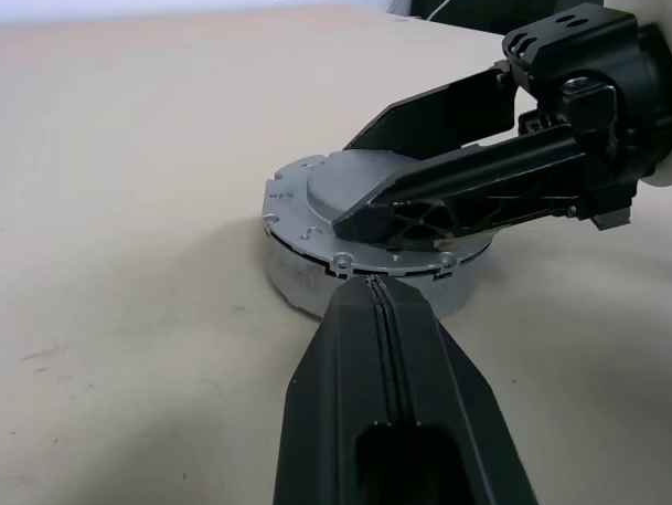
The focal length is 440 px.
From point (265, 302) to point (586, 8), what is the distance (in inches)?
5.81

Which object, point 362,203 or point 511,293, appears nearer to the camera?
point 362,203

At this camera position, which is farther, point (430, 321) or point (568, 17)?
point (568, 17)

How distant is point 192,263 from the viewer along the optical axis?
19.4 centimetres

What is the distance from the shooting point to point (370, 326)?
70mm

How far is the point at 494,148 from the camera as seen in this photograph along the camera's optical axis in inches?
4.84

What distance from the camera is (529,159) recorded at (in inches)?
4.69

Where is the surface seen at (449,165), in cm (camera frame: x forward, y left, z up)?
(12.5, -3.3, 2.5)

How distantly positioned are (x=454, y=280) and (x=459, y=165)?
0.146 ft

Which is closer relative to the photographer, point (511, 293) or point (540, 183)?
point (540, 183)

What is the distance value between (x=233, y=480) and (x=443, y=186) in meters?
0.099

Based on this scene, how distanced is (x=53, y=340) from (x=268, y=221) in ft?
0.286

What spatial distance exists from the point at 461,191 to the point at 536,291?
0.291 feet

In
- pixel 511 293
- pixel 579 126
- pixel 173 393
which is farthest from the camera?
pixel 511 293

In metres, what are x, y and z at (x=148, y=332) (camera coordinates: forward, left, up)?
(0.160, 0.069, -0.029)

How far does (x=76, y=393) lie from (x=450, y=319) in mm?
132

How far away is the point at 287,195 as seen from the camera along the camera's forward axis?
17.4 centimetres

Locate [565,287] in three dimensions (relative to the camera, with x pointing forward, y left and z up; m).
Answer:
(0.191, -0.100, -0.016)

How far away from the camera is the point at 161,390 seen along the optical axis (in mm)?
140

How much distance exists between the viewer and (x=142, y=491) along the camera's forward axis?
4.49 inches

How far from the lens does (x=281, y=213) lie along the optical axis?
0.540 feet

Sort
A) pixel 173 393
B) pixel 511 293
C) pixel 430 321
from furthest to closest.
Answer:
pixel 511 293 → pixel 173 393 → pixel 430 321

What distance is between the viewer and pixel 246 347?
156 millimetres
